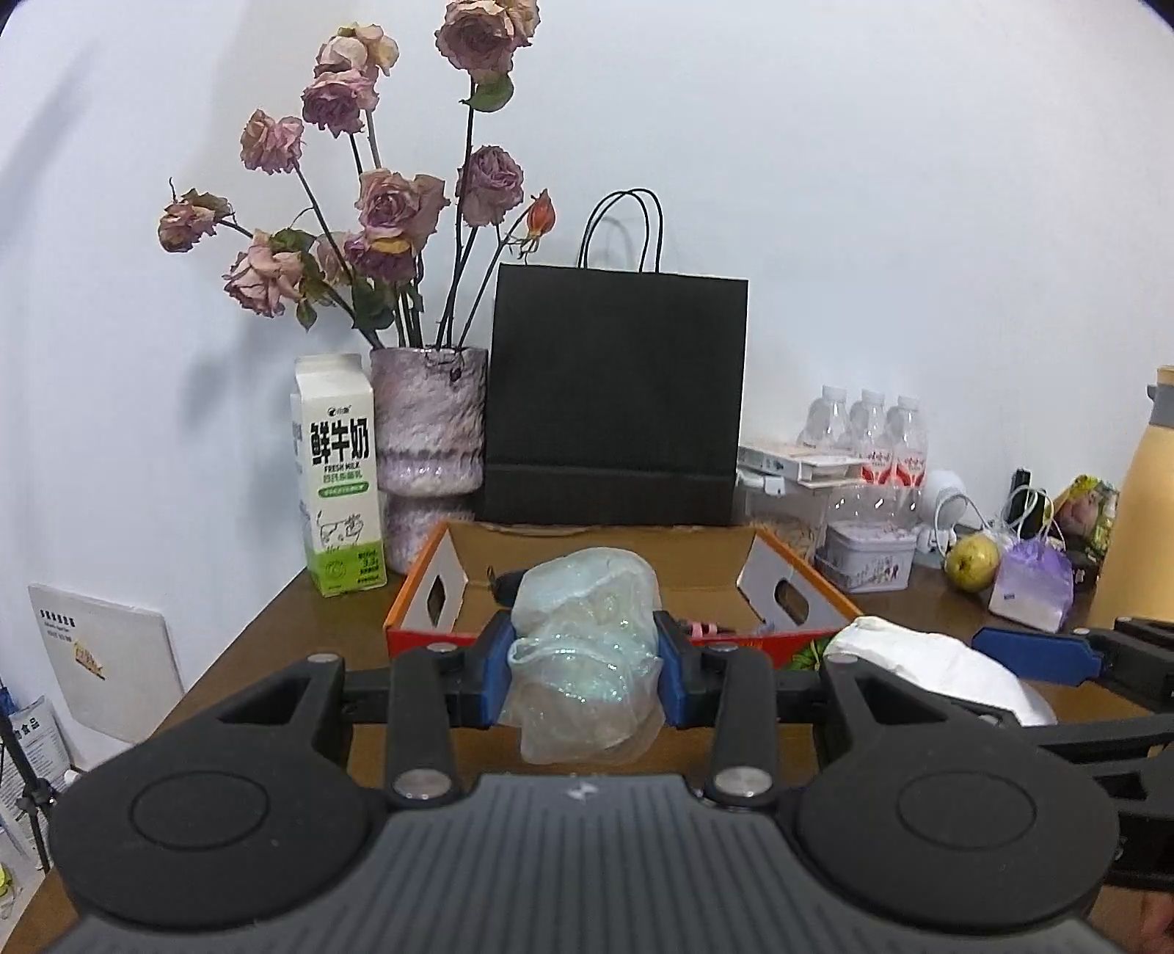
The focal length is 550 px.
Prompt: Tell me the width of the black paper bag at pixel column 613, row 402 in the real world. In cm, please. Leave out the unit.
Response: 24.8

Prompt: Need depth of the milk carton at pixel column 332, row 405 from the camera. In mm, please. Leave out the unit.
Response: 459

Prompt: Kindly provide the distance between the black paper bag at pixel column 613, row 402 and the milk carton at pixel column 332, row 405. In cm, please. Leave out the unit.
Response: 26.8

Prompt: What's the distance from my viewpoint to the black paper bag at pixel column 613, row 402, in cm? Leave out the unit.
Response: 52.8

